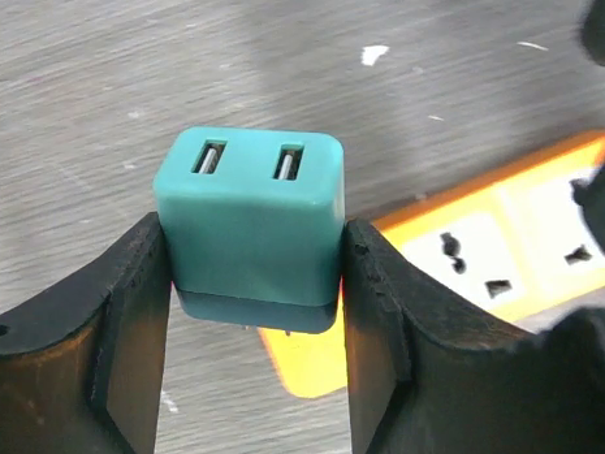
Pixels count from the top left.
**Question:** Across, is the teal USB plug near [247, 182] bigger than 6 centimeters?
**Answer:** No

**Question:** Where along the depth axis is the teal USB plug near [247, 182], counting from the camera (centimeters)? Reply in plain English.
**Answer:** The z-distance from the camera to the teal USB plug near [247, 182] is 11.7 centimeters.

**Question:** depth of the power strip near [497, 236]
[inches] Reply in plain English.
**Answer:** The distance between the lens and the power strip near [497, 236] is 8.0 inches.

